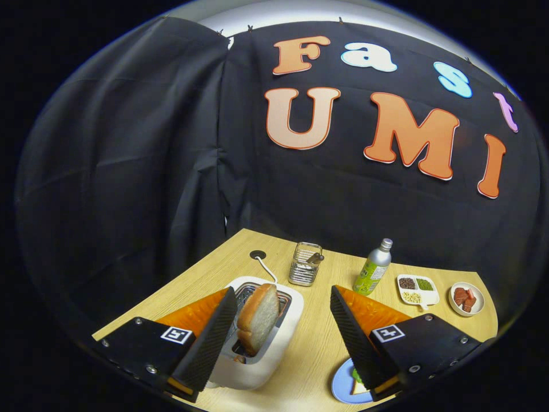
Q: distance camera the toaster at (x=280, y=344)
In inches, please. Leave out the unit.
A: 6.2
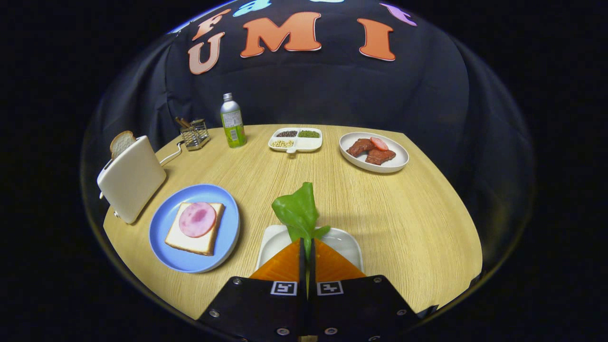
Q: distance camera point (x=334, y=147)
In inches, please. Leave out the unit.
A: 18.1
